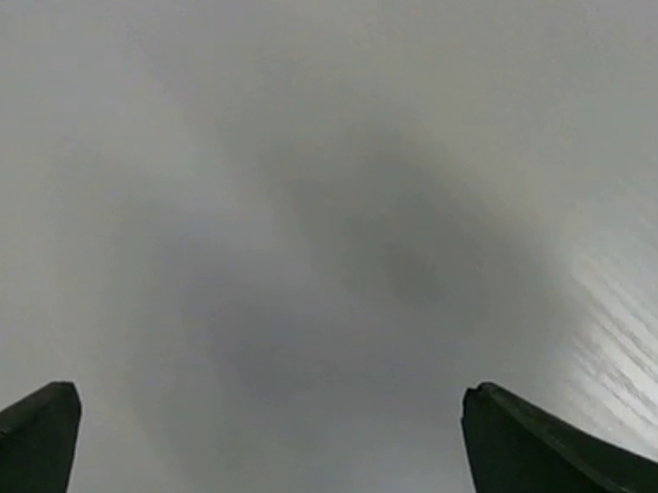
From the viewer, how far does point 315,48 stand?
0.267m

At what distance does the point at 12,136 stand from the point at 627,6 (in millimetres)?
252

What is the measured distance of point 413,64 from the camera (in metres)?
0.257

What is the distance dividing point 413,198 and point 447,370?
6.4 centimetres

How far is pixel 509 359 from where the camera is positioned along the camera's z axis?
0.792ft

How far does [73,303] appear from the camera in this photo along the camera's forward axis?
0.287 metres

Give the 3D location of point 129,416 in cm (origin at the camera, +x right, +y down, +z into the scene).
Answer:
(-8.4, 7.2, 27.7)

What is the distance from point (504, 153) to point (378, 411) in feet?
0.341

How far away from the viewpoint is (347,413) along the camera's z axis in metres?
0.254

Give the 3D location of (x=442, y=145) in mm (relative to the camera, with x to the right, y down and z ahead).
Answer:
(41, -36, 252)

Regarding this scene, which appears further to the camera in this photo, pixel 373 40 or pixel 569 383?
pixel 373 40

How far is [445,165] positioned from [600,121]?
5.3cm

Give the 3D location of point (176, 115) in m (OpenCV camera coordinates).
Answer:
(-0.063, -0.054, 0.280)

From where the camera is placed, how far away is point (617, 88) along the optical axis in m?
0.239

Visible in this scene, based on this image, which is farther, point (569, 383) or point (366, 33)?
point (366, 33)

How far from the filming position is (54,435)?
125mm

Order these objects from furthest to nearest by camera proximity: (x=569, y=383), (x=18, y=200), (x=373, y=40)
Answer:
(x=18, y=200) > (x=373, y=40) > (x=569, y=383)

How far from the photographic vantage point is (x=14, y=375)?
292 millimetres

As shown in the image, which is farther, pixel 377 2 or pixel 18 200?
pixel 18 200

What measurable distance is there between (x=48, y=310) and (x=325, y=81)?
0.154 metres

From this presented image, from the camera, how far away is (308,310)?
0.855ft

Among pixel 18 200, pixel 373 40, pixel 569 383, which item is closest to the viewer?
pixel 569 383

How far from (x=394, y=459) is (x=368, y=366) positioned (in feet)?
0.117
